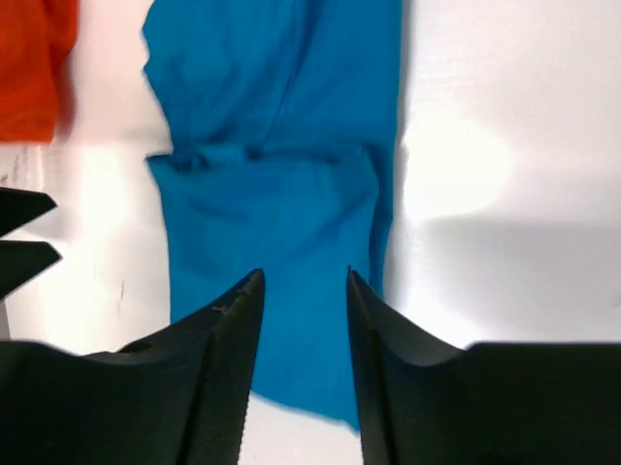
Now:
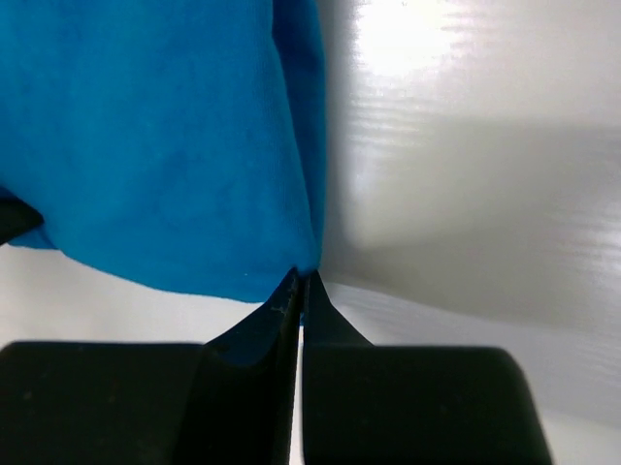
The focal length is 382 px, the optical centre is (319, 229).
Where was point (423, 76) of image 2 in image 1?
[431, 325]
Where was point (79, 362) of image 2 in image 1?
on the gripper
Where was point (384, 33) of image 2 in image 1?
[415, 306]
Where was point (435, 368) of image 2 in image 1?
on the gripper
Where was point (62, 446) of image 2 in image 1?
on the gripper
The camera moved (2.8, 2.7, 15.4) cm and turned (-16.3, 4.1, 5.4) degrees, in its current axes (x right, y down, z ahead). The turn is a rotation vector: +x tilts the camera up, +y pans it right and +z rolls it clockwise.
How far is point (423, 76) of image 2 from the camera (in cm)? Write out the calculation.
In image 1: (431, 325)
Lens distortion: small
With the camera's turn undone = (431, 325) rotated by (16.3, -4.1, -5.4) degrees = (402, 205)
Disparity in y = 205 - 76 = 129 px
Pixels from centre = 205 - 229 = -24 px
Depth = (focal length · move down - pixels from centre · move ahead) / disparity = (382 · 2.7 - (-24) · 15.4) / 129 = (1031.4 - (-369.6)) / 129 = 1401 / 129 = 10.9 cm
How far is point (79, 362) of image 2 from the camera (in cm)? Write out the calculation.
In image 1: it moves with the camera, so can't triangulate
Depth ≈ 3.3 cm
